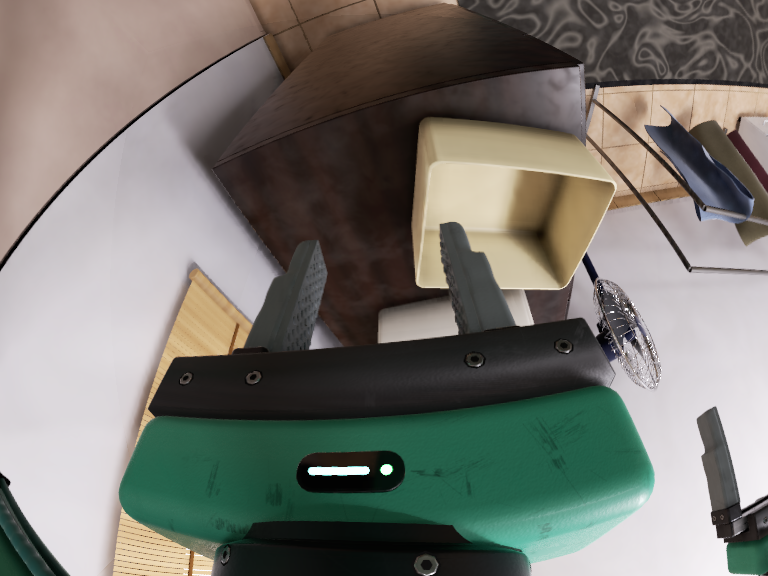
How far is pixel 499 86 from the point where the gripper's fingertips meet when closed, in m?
0.286

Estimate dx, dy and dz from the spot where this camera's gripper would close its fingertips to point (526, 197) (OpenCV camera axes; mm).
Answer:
(194, -104, 269)

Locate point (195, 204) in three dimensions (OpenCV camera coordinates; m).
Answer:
(-0.393, -0.174, 0.639)

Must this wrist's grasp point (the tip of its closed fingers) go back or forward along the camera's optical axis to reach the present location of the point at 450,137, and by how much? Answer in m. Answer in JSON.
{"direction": "forward", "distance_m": 0.153}

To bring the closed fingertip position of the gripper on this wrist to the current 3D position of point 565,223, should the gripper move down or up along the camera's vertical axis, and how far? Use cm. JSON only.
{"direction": "up", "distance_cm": 6.5}

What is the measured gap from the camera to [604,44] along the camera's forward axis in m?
1.012

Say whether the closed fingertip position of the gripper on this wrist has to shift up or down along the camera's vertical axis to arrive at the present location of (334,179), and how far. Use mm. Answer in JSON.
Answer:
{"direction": "up", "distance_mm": 119}

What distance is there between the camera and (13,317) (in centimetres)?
24.9

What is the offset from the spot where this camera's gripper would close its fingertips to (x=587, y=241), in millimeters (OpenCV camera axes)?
(236, -35, 189)

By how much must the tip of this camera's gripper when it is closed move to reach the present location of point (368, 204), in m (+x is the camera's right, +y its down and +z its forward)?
(-0.019, -0.092, 0.289)

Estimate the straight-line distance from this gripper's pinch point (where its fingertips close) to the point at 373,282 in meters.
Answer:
0.410

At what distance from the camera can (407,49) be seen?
50.7 cm

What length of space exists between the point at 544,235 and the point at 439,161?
26.4cm

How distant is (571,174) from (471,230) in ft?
0.663

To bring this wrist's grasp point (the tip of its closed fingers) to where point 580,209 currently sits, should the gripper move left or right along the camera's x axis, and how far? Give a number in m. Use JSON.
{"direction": "right", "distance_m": 0.237}

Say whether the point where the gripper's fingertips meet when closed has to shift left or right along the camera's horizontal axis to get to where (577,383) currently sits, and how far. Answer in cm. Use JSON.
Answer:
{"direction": "right", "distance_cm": 4.1}

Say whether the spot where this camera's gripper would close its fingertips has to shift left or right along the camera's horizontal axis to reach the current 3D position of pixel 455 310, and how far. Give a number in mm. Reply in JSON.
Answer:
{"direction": "right", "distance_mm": 27}

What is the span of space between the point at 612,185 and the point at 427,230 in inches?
9.99

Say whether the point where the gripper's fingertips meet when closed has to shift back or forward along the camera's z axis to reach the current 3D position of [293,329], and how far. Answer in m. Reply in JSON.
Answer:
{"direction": "back", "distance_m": 0.049}

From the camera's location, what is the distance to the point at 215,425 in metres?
0.065
